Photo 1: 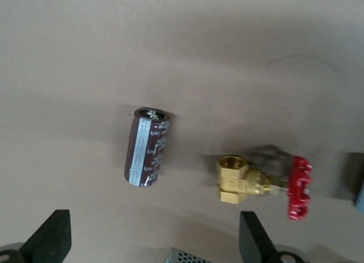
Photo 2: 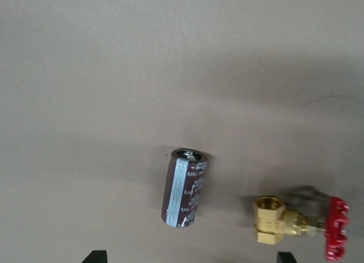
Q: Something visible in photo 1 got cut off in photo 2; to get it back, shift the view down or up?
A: down
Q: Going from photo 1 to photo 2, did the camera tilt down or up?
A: up
